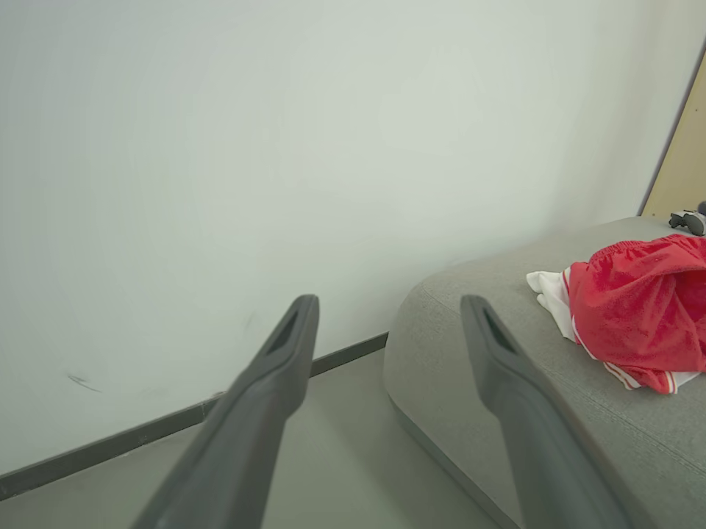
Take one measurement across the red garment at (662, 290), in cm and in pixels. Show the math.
Actual span ≈ 16.5 cm
Opposite edges: (654, 389), (667, 236)
Apparent span = √((667 − 654)² + (389 − 236)²) = 154 px
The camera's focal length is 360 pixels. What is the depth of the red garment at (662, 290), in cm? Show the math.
Distance from the camera = focal length × actual span ÷ apparent span = 360 × 16.5 ÷ 154 = 38.6 cm
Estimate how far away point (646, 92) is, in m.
1.407
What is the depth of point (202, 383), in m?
0.683
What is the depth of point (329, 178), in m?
0.687
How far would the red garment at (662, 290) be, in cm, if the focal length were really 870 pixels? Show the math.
Distance from the camera = focal length × actual span ÷ apparent span = 870 × 16.5 ÷ 154 = 93.2 cm
